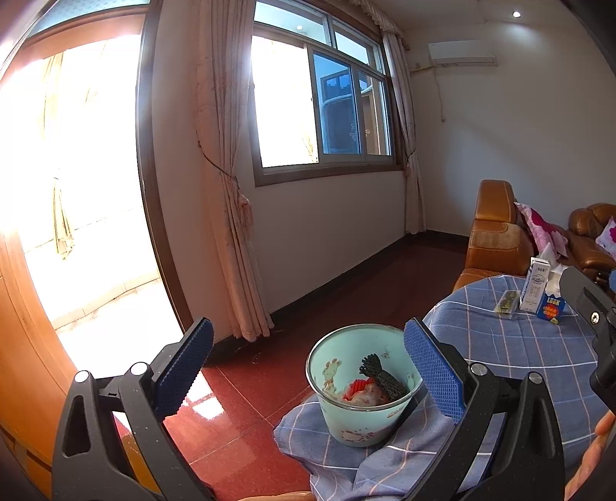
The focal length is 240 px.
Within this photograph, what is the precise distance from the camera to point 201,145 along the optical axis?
885 mm

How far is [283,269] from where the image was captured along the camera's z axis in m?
1.41

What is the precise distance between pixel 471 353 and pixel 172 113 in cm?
124.6

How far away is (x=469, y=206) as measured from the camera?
7.230 feet

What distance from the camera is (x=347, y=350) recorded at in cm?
49.3

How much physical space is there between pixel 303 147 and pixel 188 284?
1078 millimetres

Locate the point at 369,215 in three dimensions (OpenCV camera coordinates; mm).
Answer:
(526, -322, 1987)

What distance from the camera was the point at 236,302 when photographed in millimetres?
1081

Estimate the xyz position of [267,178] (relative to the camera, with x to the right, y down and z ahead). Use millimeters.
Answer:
(-216, -397, 1210)

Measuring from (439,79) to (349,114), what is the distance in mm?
1453

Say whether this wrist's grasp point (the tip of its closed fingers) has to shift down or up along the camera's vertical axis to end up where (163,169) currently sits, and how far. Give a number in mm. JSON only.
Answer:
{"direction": "up", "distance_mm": 381}

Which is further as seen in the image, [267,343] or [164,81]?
[267,343]

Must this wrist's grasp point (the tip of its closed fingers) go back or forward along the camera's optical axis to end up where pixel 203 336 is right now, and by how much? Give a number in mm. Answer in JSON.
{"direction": "back", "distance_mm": 31}

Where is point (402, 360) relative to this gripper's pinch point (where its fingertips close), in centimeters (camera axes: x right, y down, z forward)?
(20.3, 19.5, 31.3)

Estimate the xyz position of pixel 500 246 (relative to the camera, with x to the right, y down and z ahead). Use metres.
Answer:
(1.045, -0.038, 0.981)

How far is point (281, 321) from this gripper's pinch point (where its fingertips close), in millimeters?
1402

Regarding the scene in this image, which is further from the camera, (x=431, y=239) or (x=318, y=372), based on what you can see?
(x=431, y=239)

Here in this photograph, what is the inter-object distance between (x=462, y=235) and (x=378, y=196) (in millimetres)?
1245

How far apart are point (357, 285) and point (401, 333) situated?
1.45 m

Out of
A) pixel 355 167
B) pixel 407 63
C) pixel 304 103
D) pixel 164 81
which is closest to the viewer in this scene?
pixel 164 81

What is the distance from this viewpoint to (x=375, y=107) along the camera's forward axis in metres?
2.06

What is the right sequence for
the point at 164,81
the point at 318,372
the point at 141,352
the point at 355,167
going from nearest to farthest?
1. the point at 318,372
2. the point at 164,81
3. the point at 141,352
4. the point at 355,167

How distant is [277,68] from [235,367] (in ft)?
5.80

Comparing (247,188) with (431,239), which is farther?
(431,239)

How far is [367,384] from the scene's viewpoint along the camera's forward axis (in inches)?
17.11

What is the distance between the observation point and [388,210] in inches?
87.59

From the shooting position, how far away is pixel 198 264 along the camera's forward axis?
1.01 m
